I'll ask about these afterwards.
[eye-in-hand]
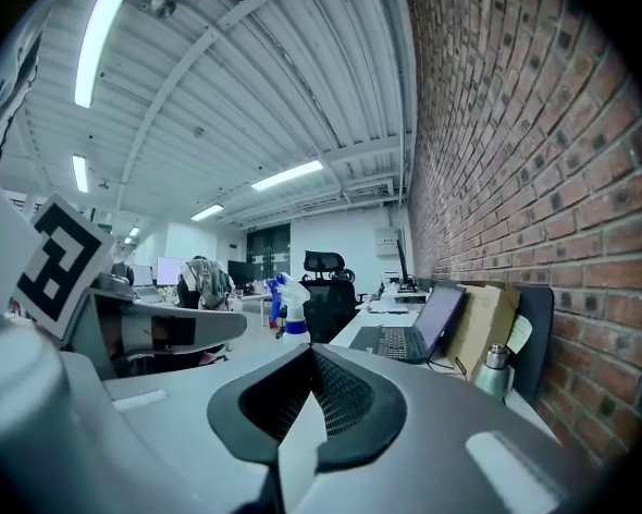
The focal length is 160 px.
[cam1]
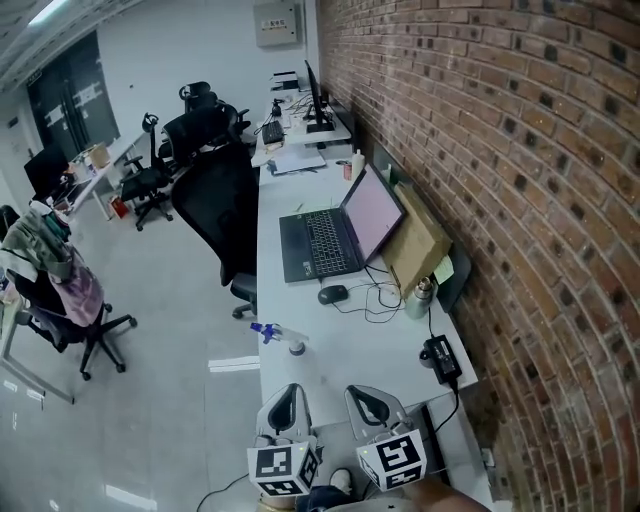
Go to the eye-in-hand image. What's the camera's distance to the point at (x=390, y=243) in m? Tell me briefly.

The camera is 3.09 meters from the point at (x=390, y=243).

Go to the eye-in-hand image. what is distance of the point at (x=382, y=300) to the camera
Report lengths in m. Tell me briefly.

It's about 1.53 meters away.

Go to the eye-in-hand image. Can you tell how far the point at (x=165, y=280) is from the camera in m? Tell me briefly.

Estimated at 1.57 meters.

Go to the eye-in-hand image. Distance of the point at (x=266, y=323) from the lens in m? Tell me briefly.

I'd say 3.16 meters.

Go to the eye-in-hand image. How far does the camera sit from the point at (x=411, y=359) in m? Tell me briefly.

Depth: 0.45 meters.

